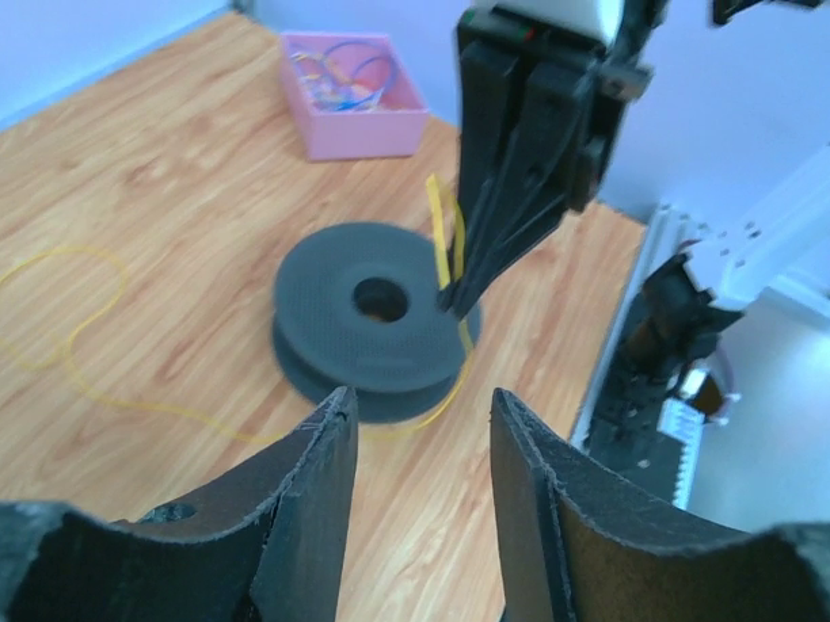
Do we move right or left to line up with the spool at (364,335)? Left.
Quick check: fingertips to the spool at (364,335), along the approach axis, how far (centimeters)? 24.8 centimeters.
